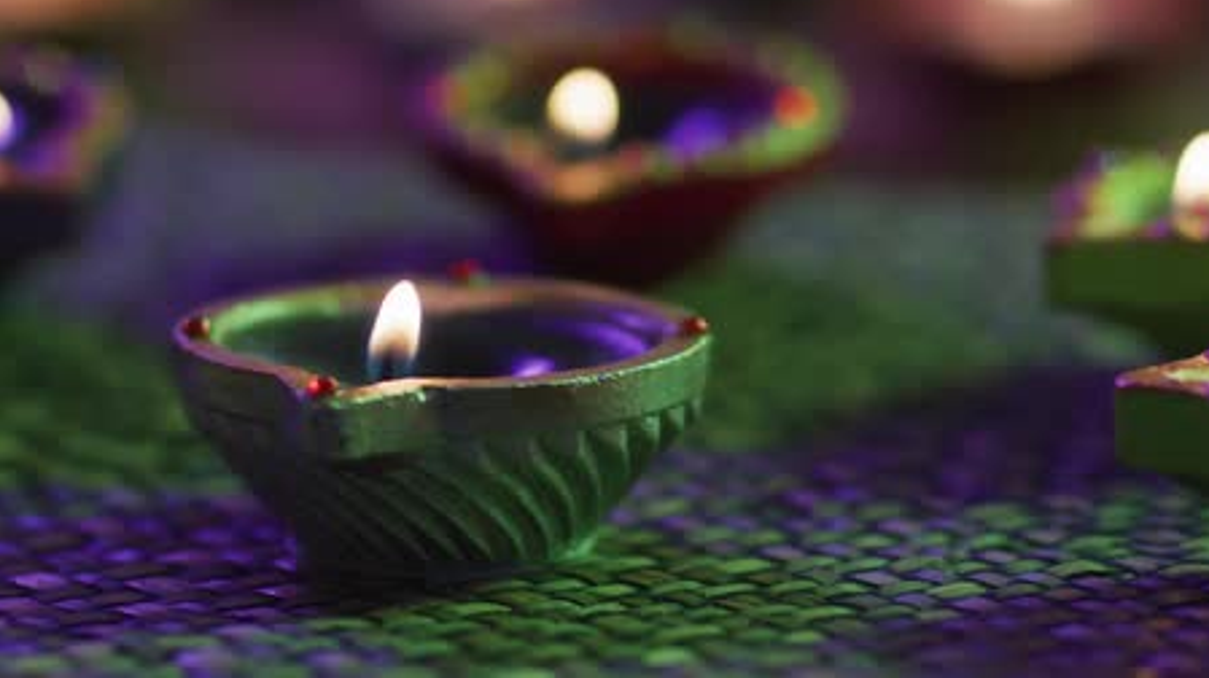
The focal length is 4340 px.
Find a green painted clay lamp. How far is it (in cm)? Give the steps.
Position in the image: (440, 415)
Edge pixels: (192, 415), (698, 410)
Span in the image = sqrt((698 - 192)^2 + (415 - 410)^2) = 506 px
Physical span: about 6.7 cm
Distance from the camera = focal length * physical span / span in the image = 4340 * 6.7 / 506 = 57.5 cm
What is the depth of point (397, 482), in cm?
56.7
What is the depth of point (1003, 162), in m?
0.812
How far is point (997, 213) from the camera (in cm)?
77.3
